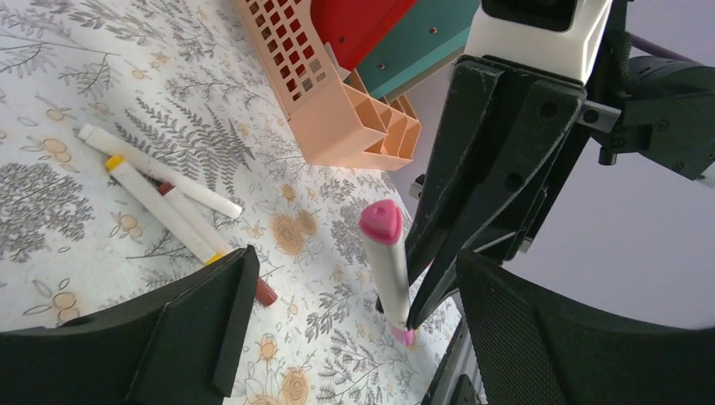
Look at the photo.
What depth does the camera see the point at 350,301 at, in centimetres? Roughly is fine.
Maybe 40 centimetres.
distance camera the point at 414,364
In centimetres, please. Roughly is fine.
The camera is 45 centimetres from the point at 414,364.
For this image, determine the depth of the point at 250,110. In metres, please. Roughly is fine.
Roughly 0.41 metres.
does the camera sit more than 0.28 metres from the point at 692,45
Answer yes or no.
Yes.
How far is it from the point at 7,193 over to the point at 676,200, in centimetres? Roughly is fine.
roughly 81 centimetres
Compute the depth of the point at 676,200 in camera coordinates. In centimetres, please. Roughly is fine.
59 centimetres.
